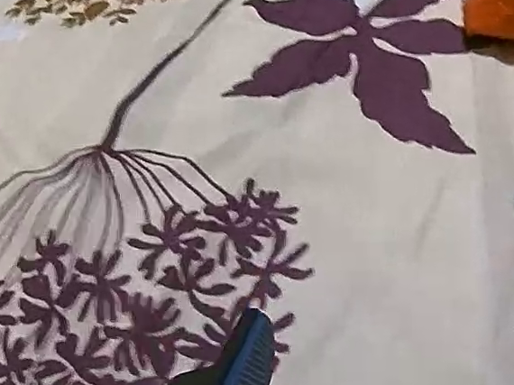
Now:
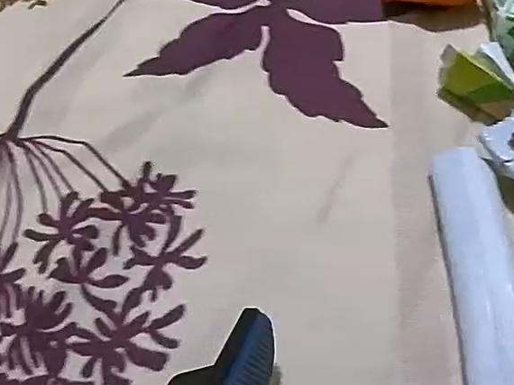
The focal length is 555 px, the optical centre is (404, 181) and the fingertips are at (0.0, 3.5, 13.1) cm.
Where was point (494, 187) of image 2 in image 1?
out of view
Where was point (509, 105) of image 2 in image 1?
out of view
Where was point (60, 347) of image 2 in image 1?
[168, 350]
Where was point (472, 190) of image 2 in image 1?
out of view
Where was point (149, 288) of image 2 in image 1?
[257, 297]
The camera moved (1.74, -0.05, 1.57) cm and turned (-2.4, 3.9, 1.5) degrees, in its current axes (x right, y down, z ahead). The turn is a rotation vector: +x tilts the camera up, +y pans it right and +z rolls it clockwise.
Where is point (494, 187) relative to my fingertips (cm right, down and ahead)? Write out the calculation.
In image 1: out of view, so can't triangulate
Depth by eye ~ 15.9 cm
Right of the camera = (x - centre x) * depth / focal length = (494 - 404) * 15.9 / 555 = 2.6 cm
Down from the camera = (y - centre y) * depth / focal length = (187 - 181) * 15.9 / 555 = 0.2 cm
Offset = (right, down, depth) - fingertips = (2.6, 0.2, 15.9) - (0.0, 3.5, 13.1) = (2.6, -3.3, 2.8) cm
Between the fingers? no
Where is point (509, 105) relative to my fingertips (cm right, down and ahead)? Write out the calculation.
In image 1: out of view, so can't triangulate
Depth by eye ~ 17.9 cm
Right of the camera = (x - centre x) * depth / focal length = (509 - 404) * 17.9 / 555 = 3.4 cm
Down from the camera = (y - centre y) * depth / focal length = (105 - 181) * 17.9 / 555 = -2.5 cm
Offset = (right, down, depth) - fingertips = (3.4, -2.5, 17.9) - (0.0, 3.5, 13.1) = (3.4, -6.0, 4.8) cm
Between the fingers? no
